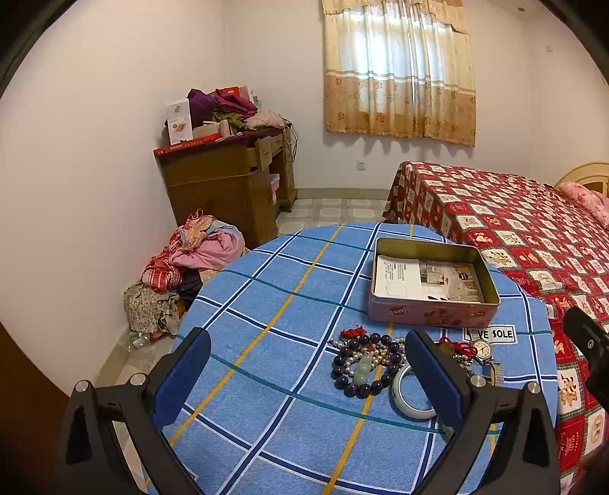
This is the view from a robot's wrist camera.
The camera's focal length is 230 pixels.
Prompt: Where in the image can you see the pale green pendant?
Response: (364, 368)

